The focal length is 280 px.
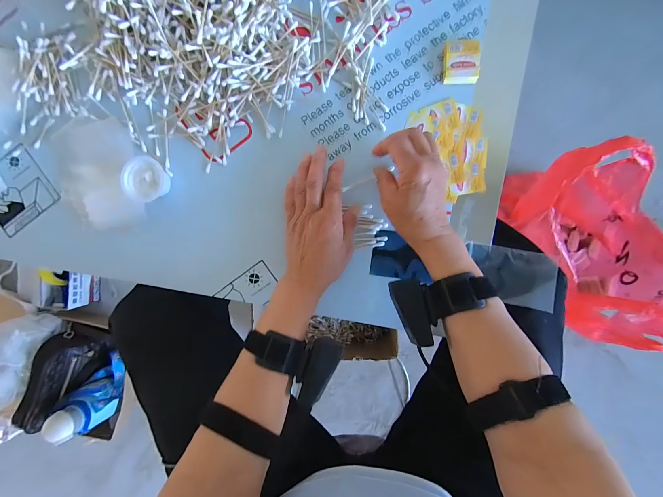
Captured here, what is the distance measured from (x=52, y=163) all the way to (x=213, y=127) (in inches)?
8.78

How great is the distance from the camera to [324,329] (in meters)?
0.750

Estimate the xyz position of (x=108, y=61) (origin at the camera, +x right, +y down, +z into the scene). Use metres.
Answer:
(-0.269, -0.225, 0.342)

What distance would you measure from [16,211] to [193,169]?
9.95 inches

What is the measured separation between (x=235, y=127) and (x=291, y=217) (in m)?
0.137

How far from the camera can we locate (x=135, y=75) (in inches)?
13.74

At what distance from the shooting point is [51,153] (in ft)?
1.225

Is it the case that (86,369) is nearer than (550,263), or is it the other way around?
(550,263)

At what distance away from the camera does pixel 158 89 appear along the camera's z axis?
0.357 meters

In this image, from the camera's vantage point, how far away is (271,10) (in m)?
0.332

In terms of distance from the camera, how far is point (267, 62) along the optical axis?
0.349 metres

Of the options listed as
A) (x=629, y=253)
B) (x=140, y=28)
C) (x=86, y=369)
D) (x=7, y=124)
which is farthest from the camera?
(x=86, y=369)

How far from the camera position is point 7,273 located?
802 mm

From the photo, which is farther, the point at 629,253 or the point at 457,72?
the point at 629,253

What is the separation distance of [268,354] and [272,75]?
32.4cm

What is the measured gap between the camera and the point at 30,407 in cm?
70.1

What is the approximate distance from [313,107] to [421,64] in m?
0.144

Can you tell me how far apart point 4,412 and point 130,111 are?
893 mm

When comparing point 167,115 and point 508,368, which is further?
point 167,115

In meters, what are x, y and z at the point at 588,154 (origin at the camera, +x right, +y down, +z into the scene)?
(0.453, -0.165, 0.501)

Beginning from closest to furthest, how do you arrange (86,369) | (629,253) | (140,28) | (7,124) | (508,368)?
(508,368)
(140,28)
(7,124)
(629,253)
(86,369)

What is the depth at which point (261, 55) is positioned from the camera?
347 millimetres

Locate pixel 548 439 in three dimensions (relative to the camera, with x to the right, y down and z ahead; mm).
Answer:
(163, 144, 213)
